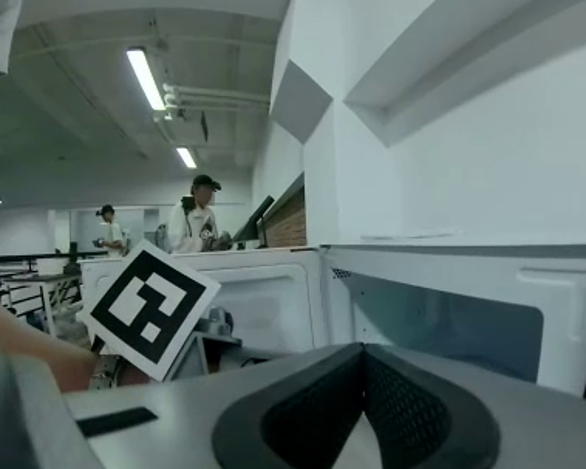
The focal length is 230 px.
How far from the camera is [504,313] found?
10.90 inches

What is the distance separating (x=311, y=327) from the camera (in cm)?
34.2

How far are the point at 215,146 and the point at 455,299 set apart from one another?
17.024 feet

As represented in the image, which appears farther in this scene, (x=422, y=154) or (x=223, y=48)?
(x=223, y=48)

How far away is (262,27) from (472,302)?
119.63 inches

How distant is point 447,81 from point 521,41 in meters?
0.218

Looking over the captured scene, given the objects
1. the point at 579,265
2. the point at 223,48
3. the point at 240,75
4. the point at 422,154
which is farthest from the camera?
the point at 240,75

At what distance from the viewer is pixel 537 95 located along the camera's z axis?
231 mm

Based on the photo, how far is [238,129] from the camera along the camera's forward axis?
13.849ft

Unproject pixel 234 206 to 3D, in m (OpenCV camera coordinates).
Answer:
(-1.262, -0.584, 5.156)

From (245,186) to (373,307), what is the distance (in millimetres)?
5133

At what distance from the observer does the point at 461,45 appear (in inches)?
14.68

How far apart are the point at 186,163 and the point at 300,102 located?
486.9cm

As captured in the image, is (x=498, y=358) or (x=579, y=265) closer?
(x=579, y=265)

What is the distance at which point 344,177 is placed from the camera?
0.700 meters

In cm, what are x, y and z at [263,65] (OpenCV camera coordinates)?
(-48.6, -209.5, 266.8)

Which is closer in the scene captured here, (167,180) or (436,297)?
(436,297)

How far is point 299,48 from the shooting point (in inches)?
27.35

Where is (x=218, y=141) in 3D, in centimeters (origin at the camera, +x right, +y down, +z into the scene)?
(-154.8, -182.3, 467.4)

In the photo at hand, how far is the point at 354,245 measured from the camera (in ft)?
0.856

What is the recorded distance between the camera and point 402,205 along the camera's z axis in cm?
67.1

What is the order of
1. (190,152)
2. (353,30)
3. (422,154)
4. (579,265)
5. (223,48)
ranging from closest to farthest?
(579,265) → (422,154) → (353,30) → (223,48) → (190,152)

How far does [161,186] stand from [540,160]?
582.6cm
